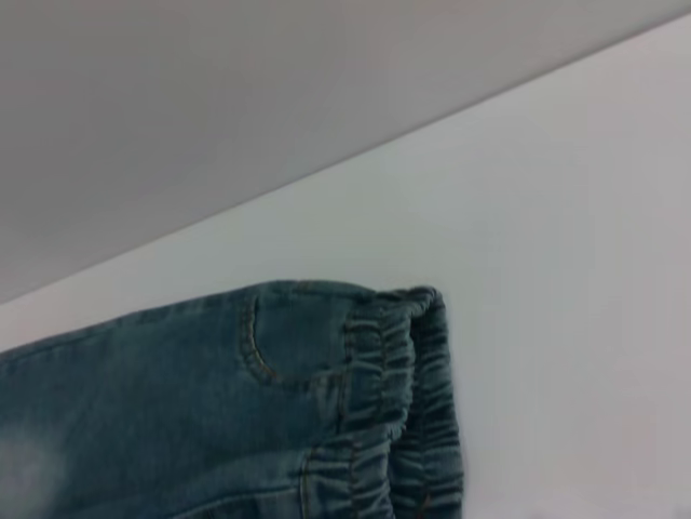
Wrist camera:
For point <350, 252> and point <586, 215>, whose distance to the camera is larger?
point <350, 252>
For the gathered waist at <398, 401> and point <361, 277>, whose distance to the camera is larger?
point <361, 277>
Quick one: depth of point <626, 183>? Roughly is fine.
around 38 centimetres
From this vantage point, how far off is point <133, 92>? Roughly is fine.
around 42 centimetres
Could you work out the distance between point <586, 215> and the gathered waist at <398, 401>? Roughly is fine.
around 15 centimetres
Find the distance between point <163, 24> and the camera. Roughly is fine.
around 38 centimetres
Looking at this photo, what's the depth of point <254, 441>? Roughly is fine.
around 37 centimetres
